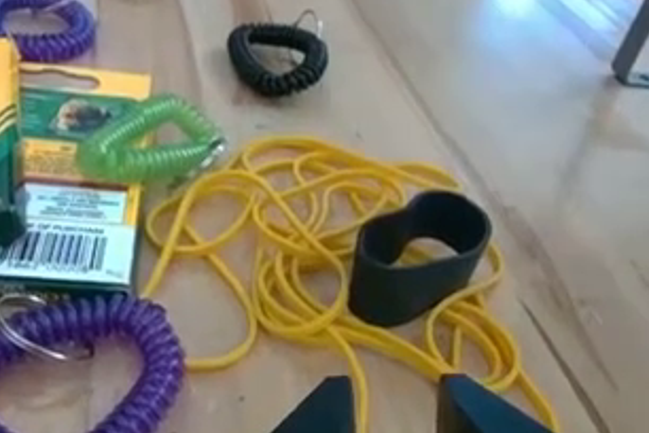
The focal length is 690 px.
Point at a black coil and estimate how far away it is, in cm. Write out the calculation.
Location: (270, 35)
Endpoints: (232, 60), (327, 60)
Apparent size = 327 - 232 = 95 px
Physical size ≈ 4.1 cm
Distance from the camera = focal length · physical size / apparent size = 690 · 4.1 / 95 = 29.8 cm
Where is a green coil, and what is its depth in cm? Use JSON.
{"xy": [109, 160], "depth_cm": 20.3}
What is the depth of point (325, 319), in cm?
18.9
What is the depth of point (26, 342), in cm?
15.6
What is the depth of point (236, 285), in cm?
19.8
